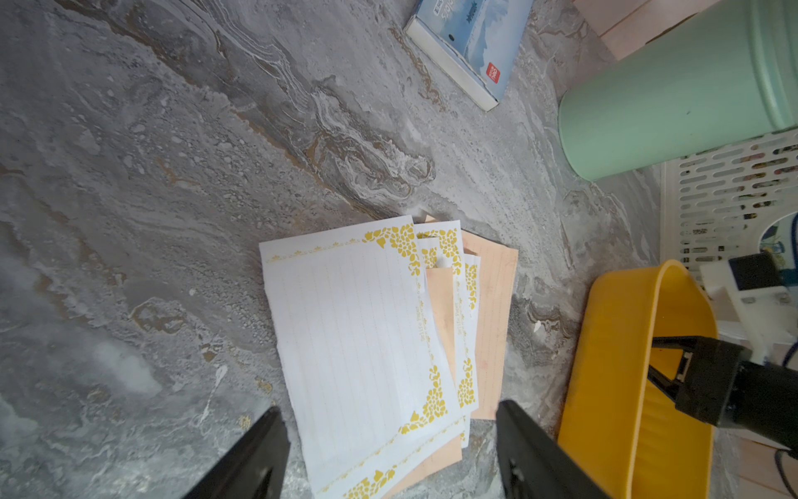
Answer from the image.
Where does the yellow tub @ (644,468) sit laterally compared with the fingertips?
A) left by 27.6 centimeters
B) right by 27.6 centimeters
B)
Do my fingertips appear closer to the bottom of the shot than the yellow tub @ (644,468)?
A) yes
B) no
B)
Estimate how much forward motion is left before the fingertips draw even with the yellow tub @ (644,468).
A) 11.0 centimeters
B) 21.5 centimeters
A)
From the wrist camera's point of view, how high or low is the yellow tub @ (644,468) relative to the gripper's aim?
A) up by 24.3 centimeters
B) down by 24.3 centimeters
B)
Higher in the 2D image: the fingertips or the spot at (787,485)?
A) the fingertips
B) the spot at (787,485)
A)
